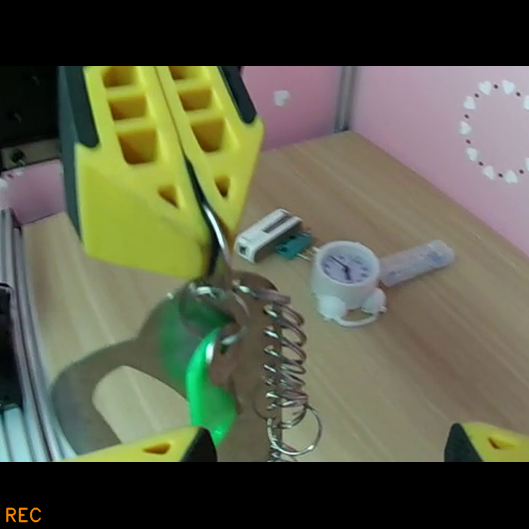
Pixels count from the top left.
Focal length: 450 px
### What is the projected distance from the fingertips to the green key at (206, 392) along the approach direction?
Approx. 2.4 centimeters.

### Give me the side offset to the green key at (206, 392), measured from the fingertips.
Left by 3.5 centimeters.

